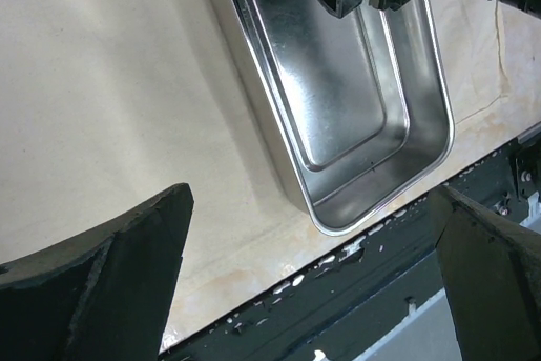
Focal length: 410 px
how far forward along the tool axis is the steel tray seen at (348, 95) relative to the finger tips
17.0 cm
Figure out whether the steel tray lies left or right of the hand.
right
